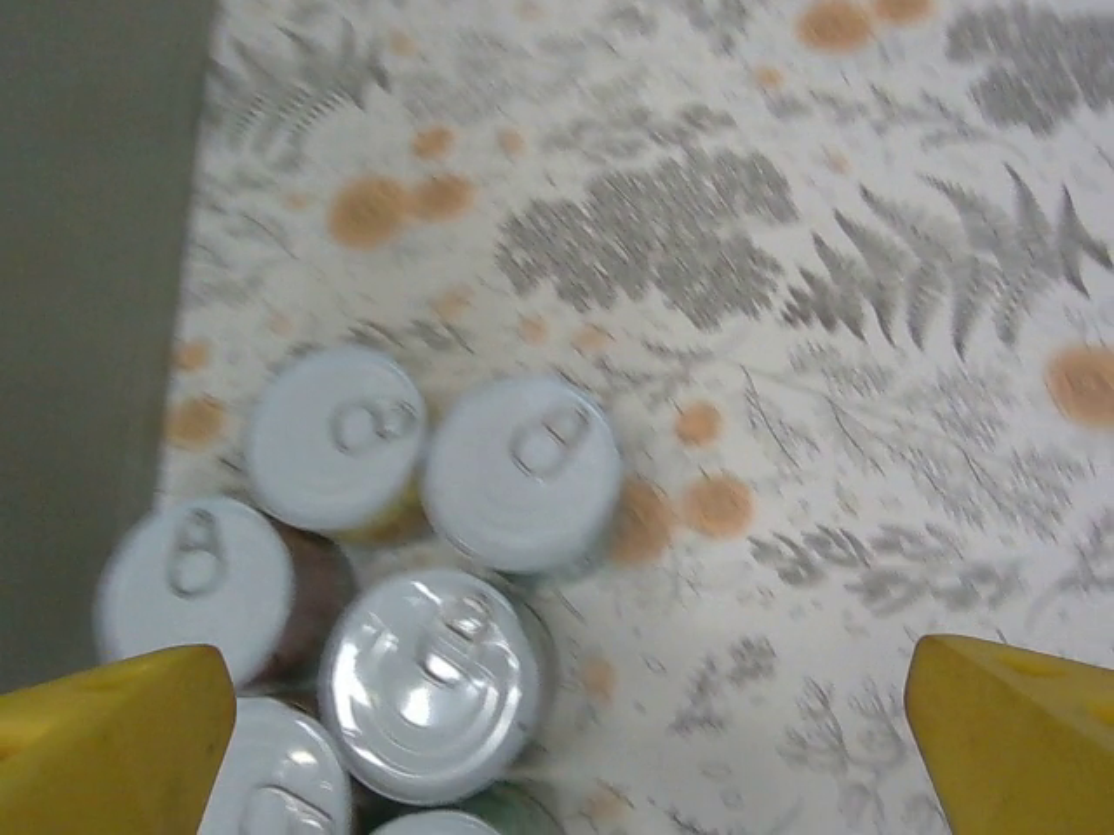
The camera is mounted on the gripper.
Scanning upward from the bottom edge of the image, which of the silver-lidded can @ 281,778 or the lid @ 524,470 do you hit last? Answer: the lid
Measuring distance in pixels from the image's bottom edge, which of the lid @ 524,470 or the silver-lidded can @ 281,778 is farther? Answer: the lid
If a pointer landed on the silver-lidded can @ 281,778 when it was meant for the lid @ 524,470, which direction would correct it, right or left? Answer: right
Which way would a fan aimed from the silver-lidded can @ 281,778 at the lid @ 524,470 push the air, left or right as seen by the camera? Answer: right
